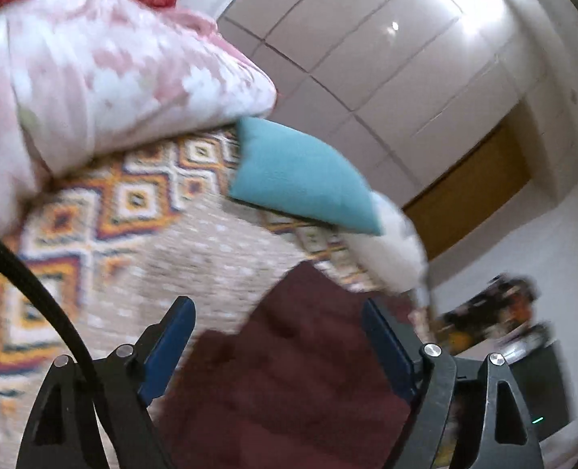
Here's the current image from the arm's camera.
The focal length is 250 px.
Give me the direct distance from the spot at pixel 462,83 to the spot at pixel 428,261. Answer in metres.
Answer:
approximately 2.30 meters
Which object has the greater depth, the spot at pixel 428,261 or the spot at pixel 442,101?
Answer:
the spot at pixel 428,261
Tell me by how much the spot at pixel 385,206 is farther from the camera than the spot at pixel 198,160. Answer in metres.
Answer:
approximately 0.18 meters
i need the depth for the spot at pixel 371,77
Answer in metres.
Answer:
approximately 1.40 meters
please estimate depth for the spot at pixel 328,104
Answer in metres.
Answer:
approximately 1.58 meters
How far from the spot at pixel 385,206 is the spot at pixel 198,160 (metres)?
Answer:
approximately 0.54 meters
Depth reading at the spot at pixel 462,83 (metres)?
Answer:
approximately 1.23 meters
